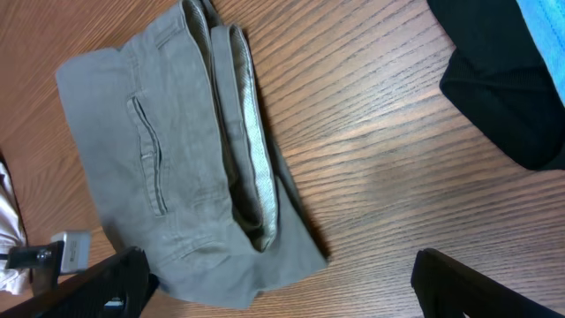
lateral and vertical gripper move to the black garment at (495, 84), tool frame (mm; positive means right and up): [134, 39]
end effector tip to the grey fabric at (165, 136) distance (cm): 23
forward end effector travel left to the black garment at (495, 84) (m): 0.11
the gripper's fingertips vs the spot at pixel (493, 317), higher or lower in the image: higher
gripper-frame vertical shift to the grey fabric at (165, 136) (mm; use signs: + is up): -30
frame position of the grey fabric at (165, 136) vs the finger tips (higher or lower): higher
